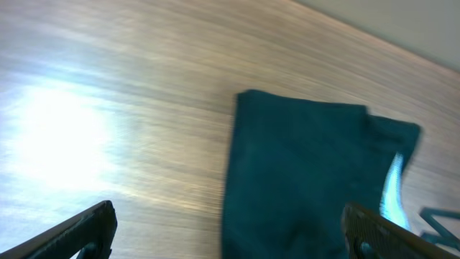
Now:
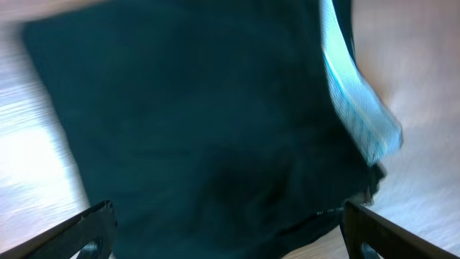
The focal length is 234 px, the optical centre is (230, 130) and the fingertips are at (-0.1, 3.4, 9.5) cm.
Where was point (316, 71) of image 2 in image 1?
[377, 189]
